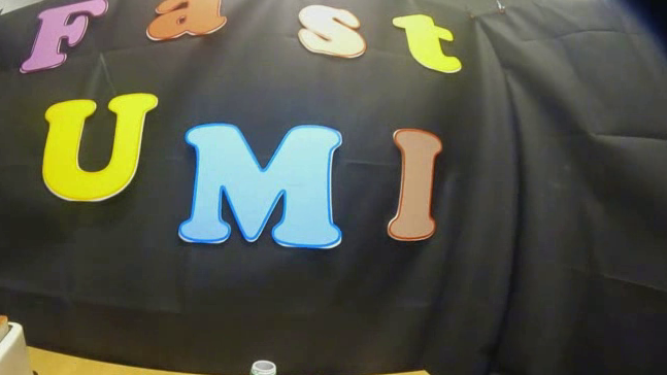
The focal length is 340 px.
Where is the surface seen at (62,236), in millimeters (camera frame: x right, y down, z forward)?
(-643, 109, 615)

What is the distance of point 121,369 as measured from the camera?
568 mm

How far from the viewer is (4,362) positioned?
26.8cm

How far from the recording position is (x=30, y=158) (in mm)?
624

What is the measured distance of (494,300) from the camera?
838 millimetres

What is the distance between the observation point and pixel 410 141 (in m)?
0.847

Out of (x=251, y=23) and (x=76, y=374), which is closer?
(x=76, y=374)

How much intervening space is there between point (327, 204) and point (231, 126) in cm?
30.0

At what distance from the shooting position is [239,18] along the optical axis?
81.6 cm

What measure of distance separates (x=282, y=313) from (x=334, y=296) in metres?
0.128

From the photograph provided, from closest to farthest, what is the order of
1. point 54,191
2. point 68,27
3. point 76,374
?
point 76,374 < point 54,191 < point 68,27

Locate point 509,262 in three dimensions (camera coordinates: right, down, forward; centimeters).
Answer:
(52.5, 20.5, 86.5)

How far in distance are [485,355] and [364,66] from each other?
97.1cm

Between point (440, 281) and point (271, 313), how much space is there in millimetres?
438

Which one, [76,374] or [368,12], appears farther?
[368,12]

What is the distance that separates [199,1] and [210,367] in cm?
115.4

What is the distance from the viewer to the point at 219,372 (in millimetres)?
652

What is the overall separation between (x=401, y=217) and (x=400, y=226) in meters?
0.023

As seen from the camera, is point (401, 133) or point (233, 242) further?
point (401, 133)

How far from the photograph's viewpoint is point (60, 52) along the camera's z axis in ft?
2.286

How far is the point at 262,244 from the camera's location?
723 millimetres

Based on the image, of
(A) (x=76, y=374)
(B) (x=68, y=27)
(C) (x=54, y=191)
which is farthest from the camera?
(B) (x=68, y=27)

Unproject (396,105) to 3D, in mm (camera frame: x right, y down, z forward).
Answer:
(173, -247, 858)
